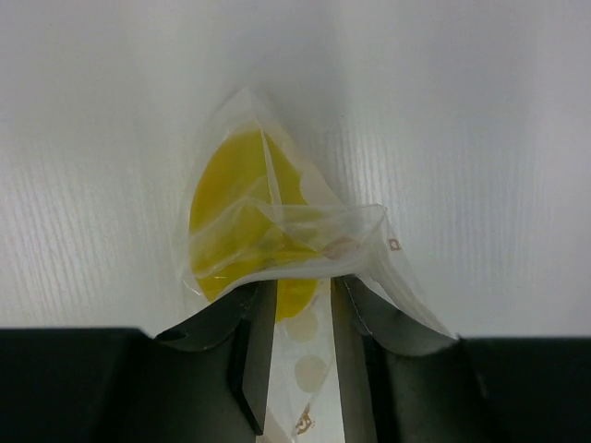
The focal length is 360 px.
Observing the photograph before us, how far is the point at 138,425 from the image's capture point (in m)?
0.036

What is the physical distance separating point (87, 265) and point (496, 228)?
24.3cm

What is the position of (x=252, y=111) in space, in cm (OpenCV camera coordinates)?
(-2.5, -5.9, 19.2)

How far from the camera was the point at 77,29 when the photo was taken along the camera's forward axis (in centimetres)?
17.3

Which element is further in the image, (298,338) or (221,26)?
(298,338)

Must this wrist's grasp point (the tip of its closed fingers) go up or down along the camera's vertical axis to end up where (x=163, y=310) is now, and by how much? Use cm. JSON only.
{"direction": "down", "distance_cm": 3.1}

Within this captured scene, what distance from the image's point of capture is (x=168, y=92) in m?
0.184

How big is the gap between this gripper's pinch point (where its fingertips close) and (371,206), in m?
0.078

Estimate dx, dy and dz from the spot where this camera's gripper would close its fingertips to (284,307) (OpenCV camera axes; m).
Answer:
(-0.008, 0.020, 0.014)

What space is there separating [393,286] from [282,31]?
15.9 centimetres

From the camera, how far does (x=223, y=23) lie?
0.599 feet

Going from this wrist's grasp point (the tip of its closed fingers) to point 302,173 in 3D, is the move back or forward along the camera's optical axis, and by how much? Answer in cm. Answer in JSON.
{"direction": "forward", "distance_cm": 4.4}

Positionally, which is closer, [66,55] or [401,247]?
[66,55]

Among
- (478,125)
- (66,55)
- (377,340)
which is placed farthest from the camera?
(478,125)

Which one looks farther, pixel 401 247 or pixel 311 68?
pixel 401 247

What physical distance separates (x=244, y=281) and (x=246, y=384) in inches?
1.81

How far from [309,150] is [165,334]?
14.5 cm

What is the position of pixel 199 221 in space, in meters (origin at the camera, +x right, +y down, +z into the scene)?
(-0.047, 0.000, 0.169)

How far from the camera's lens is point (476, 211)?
8.76 inches

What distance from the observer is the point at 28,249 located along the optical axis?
7.40 inches

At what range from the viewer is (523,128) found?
0.217 metres

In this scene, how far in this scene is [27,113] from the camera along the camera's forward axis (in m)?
0.177

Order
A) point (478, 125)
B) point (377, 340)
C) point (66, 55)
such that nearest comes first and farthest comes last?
1. point (377, 340)
2. point (66, 55)
3. point (478, 125)

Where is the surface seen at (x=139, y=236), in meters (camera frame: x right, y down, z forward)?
(-0.087, 0.008, 0.195)

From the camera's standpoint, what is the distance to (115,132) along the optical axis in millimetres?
184

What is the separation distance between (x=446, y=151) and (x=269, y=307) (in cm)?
15.1

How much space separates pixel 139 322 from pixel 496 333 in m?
0.228
